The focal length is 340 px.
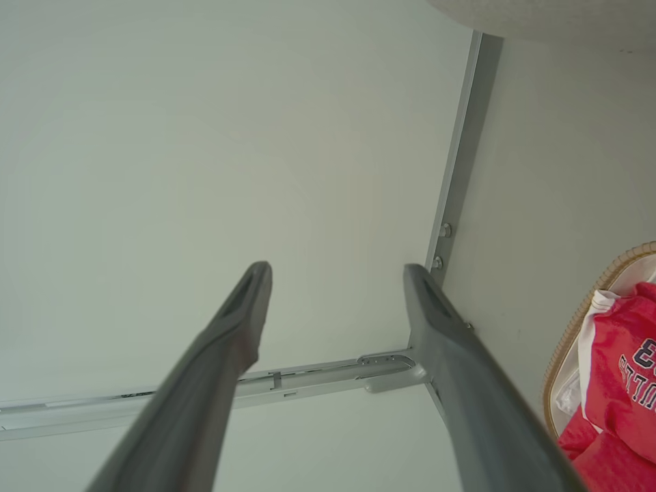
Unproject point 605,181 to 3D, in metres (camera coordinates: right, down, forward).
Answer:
(0.380, -0.088, 0.452)

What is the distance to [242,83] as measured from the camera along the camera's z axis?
1.776 ft

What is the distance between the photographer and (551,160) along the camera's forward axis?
0.541 meters

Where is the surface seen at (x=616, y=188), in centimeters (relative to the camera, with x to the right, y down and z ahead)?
(38.3, -7.6, 43.6)

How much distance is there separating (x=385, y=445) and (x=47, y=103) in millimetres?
898

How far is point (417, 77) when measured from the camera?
60.1 cm

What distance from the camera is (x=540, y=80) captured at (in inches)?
21.38

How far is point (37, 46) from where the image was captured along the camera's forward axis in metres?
0.444

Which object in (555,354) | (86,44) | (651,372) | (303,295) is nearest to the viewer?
(651,372)

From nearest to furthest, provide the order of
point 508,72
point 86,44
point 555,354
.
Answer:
point 555,354, point 86,44, point 508,72

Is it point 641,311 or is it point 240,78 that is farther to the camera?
point 240,78

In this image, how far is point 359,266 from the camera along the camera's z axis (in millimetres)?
794

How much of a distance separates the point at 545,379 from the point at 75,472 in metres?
0.872

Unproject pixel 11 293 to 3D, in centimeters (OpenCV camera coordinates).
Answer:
(-60.1, 9.0, 61.2)

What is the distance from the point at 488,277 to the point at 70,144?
0.806m

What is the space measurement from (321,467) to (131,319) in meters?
0.515

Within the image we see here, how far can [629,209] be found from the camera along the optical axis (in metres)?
0.421

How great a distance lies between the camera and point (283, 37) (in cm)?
52.5

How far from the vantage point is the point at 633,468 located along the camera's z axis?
282 millimetres

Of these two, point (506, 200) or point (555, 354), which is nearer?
point (555, 354)

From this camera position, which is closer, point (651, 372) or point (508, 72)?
point (651, 372)

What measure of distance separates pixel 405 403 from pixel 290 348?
31.7 cm

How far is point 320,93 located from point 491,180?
385mm
